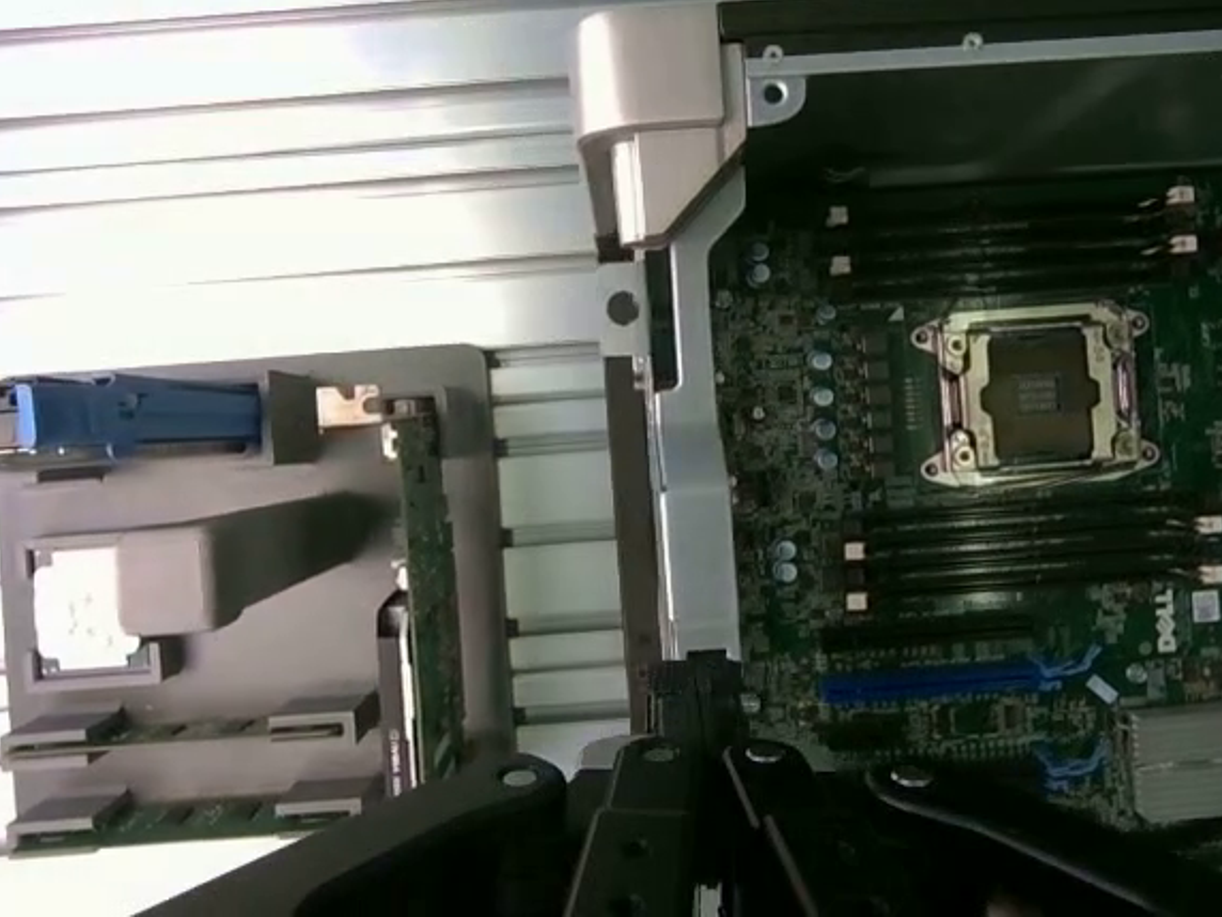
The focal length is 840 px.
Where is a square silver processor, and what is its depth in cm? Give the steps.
Location: (1039, 381)
Endpoints: (940, 400), (1134, 387)
Apparent size = √((1134 - 940)² + (400 - 387)²) = 194 px
Real size ≈ 8.3 cm
Distance from the camera = focal length · real size / apparent size = 840 · 8.3 / 194 = 35.9 cm
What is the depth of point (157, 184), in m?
0.372
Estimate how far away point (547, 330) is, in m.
0.372
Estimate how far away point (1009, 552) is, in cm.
35.3
